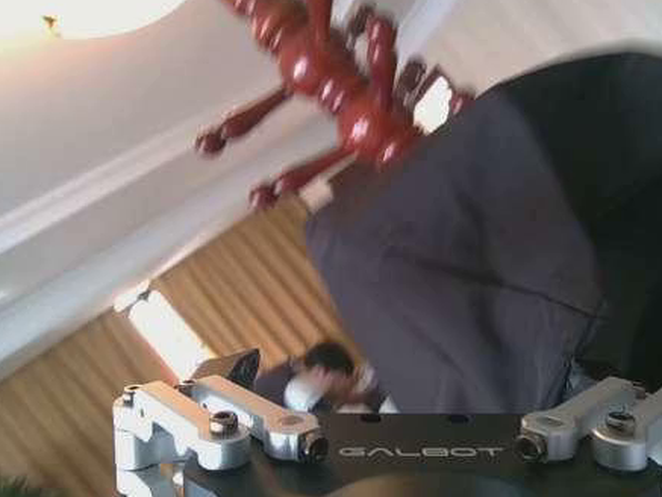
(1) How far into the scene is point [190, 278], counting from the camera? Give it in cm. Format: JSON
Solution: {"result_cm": 485.5}
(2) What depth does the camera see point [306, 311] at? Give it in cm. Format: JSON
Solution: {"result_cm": 507.0}
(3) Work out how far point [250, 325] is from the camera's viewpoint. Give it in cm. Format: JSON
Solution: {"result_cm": 489.1}
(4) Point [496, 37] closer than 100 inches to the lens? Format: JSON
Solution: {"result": false}
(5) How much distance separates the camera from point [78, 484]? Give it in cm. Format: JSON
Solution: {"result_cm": 411.5}
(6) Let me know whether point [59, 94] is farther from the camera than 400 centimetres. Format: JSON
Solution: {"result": false}
